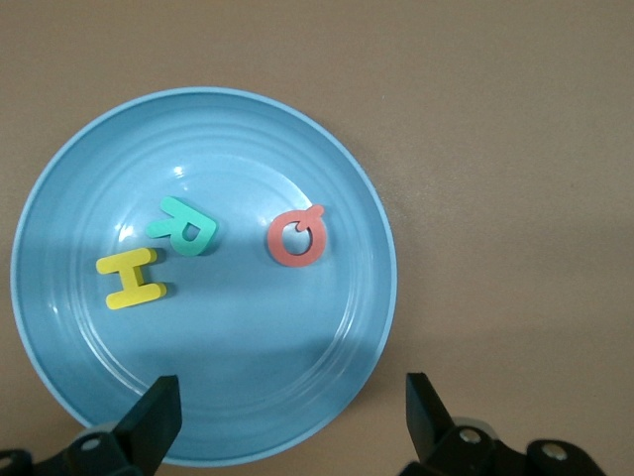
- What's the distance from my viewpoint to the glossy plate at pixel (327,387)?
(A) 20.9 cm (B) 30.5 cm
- A
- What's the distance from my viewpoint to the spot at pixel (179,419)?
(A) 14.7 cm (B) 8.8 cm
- A
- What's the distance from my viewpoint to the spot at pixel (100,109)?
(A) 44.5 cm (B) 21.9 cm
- B
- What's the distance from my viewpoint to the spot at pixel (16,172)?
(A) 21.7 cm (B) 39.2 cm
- A
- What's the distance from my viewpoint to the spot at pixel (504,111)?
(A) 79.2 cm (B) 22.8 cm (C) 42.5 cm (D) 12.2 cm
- B
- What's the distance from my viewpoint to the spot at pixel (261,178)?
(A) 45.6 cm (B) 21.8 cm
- B
